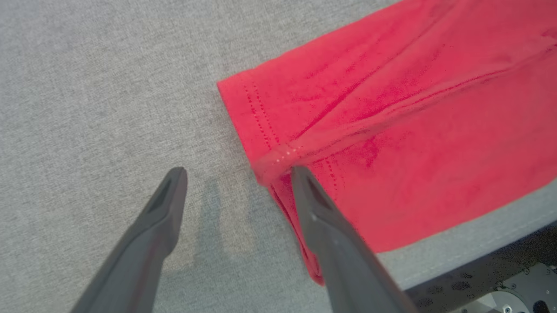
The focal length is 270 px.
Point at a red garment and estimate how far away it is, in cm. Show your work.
Pixel: (427, 106)
Opposite edges: (395, 4), (494, 208)
Size in the image = √((494 − 395)² + (208 − 4)²) = 227 px
Real size ≈ 13.4 cm
Distance from the camera = focal length × real size ÷ size in the image = 270 × 13.4 ÷ 227 = 15.9 cm
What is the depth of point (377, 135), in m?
0.15
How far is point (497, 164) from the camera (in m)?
0.15
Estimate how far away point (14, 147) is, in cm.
15.8
